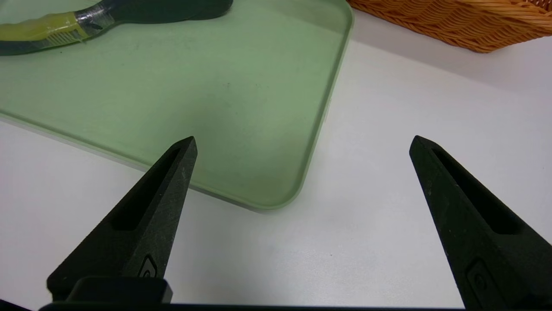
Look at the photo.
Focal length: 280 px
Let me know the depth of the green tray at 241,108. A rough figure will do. About 0.30 metres from the camera.
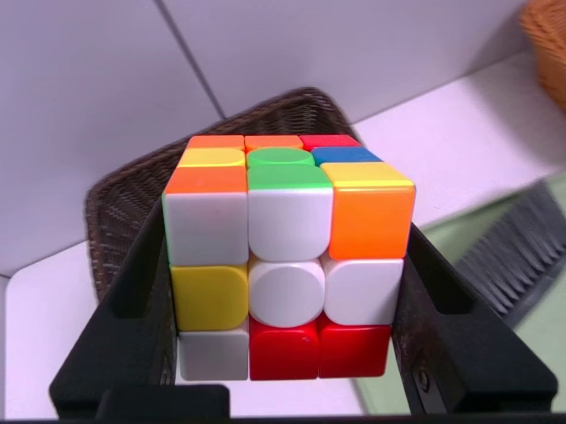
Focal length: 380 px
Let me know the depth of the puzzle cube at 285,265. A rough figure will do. About 0.10 metres from the camera.
